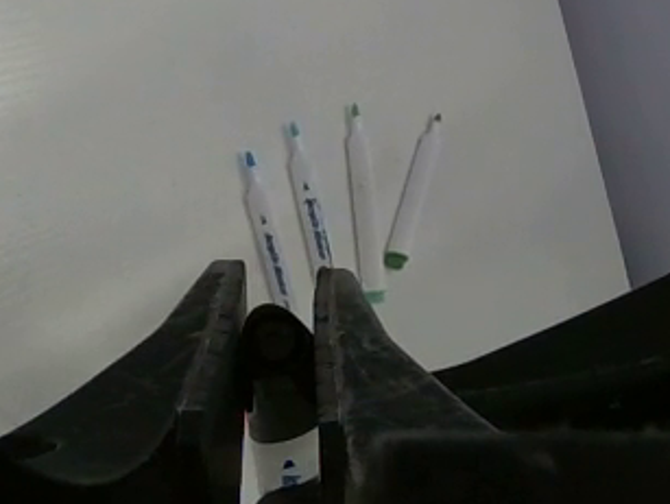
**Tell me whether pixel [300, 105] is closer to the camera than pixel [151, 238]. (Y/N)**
N.

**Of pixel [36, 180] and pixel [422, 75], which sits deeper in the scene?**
pixel [422, 75]

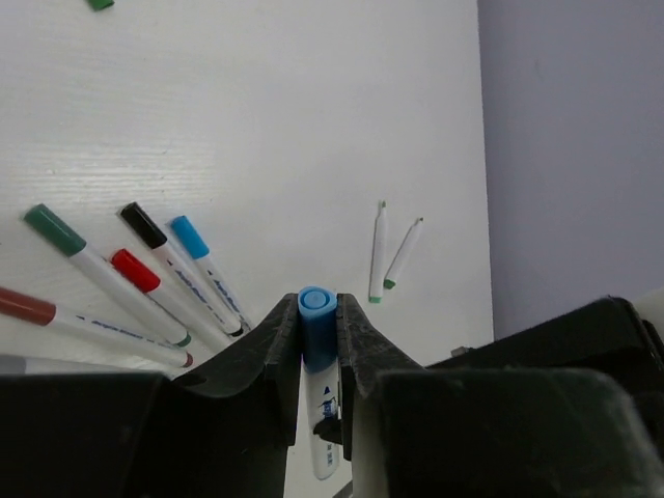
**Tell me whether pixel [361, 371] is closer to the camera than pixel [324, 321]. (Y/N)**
Y.

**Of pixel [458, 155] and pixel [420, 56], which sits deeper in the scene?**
pixel [458, 155]

